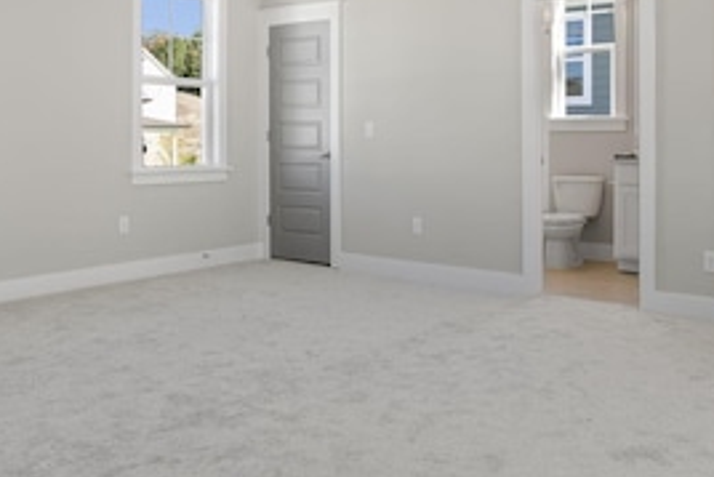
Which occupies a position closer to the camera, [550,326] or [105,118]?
[550,326]

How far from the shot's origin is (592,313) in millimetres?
5048

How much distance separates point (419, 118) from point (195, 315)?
2.22 meters

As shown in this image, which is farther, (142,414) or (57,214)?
(57,214)

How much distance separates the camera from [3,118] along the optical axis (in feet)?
17.1

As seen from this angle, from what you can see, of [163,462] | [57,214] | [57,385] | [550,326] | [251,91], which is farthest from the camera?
[251,91]

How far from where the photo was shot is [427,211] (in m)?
6.05

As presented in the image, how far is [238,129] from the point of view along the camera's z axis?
22.2ft

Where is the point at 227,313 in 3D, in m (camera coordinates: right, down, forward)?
(-0.76, 0.43, 4.99)

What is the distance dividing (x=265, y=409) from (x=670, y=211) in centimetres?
289

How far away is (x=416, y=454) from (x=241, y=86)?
454cm

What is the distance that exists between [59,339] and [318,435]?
76.9 inches

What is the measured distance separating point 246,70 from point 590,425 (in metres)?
4.58

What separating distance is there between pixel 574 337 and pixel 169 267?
10.5 feet

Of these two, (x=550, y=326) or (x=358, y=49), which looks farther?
(x=358, y=49)

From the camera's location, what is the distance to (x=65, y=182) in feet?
18.4

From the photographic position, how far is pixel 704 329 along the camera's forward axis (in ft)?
15.2

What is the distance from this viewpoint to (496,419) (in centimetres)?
321

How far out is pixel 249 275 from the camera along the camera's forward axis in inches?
246

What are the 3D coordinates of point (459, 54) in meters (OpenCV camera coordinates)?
(0.73, -1.31, 5.75)

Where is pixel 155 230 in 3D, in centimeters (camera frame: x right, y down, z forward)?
(-150, -8, 622)

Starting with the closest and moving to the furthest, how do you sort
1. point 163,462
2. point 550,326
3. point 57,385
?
point 163,462, point 57,385, point 550,326

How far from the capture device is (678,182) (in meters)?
4.90
